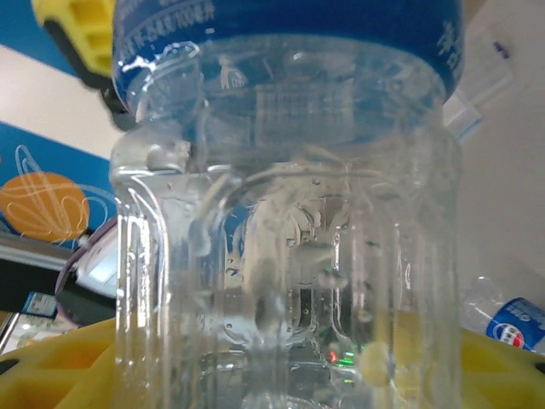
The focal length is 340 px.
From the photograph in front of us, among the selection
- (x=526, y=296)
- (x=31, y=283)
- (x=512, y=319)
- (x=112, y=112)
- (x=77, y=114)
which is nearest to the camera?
(x=112, y=112)

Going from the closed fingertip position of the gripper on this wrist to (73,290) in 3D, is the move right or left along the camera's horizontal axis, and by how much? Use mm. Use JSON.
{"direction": "left", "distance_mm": 203}

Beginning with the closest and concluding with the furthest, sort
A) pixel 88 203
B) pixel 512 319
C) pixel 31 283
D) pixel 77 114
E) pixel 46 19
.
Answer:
pixel 46 19 < pixel 512 319 < pixel 77 114 < pixel 88 203 < pixel 31 283

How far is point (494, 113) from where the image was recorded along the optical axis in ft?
1.584

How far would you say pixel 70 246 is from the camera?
71.6 cm

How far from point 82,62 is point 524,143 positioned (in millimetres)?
507

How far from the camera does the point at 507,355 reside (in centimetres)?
6.6

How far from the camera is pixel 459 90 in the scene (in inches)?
21.32

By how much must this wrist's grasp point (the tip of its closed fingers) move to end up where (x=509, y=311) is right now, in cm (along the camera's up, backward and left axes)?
(-7.4, -23.9, -23.9)

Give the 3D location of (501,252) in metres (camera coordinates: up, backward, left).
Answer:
(-0.060, -0.412, -0.287)

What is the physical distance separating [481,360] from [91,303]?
369mm

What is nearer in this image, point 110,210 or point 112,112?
point 112,112

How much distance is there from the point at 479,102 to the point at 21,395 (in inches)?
23.94

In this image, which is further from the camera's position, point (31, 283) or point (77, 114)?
point (31, 283)

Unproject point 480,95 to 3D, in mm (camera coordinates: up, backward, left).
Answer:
(166, -507, -321)

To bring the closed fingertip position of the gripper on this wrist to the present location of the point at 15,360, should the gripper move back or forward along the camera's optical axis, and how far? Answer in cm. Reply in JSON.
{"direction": "back", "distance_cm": 3.0}

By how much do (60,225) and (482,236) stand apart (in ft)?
2.478

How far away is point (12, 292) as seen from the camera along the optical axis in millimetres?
766

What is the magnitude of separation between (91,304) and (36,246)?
449mm

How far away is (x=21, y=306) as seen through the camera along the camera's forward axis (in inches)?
31.18

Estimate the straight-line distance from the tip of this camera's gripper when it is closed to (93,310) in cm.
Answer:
33.0

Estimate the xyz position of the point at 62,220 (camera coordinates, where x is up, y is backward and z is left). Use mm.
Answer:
(-32, -679, 426)

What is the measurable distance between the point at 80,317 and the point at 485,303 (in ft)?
1.422

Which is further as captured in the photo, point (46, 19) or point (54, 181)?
point (54, 181)

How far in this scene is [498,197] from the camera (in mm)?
439

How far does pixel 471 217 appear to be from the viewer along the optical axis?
0.462 metres

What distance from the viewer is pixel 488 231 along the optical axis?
43.5 centimetres
